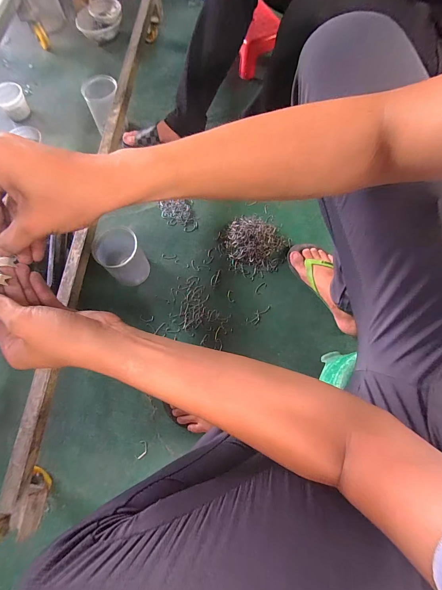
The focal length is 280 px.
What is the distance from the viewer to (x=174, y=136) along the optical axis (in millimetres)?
799

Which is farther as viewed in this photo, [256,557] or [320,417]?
[320,417]

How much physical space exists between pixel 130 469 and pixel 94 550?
1.519 feet

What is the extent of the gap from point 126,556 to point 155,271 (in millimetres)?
623

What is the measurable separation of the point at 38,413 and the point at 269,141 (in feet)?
1.80

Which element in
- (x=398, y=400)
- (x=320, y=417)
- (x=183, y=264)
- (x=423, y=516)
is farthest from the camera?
(x=183, y=264)

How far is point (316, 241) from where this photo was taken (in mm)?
775

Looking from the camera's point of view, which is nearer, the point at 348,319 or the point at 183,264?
the point at 348,319

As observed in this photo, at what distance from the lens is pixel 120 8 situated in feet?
3.32

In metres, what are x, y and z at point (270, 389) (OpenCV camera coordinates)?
(0.045, 0.089, 0.263)

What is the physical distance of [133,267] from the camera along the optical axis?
2.322 ft

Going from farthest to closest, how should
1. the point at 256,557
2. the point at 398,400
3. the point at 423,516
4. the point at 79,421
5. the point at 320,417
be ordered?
the point at 79,421 → the point at 398,400 → the point at 320,417 → the point at 256,557 → the point at 423,516

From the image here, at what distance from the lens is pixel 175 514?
20.6cm

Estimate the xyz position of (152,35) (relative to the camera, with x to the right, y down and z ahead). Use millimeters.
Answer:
(-250, -933, 1021)

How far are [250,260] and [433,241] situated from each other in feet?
1.48

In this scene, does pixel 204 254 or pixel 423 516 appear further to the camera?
pixel 204 254

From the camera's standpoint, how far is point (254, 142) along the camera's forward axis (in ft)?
0.82

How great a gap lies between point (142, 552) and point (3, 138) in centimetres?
30.9

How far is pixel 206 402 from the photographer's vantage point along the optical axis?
254 millimetres

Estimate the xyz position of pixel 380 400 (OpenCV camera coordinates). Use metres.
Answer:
(0.196, 0.131, 0.357)

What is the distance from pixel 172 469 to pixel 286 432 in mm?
134

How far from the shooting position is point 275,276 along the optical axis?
2.440 ft

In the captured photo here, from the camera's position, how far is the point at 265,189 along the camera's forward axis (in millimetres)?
276
